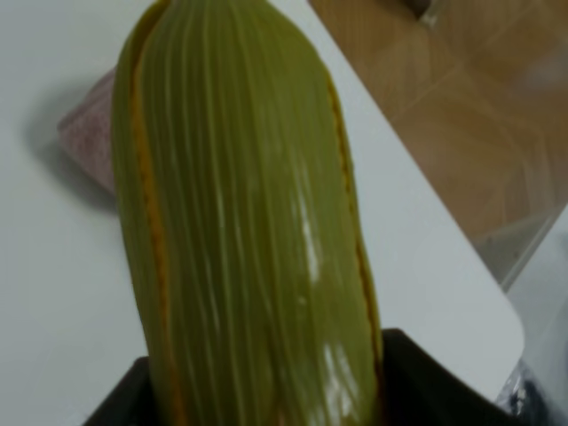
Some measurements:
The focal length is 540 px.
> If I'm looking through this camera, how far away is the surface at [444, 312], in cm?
44.2
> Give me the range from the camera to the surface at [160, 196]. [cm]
8.6
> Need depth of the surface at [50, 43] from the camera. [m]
0.340
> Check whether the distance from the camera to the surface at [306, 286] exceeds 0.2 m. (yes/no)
No
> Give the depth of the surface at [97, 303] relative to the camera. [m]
0.302
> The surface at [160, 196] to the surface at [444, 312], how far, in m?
0.396
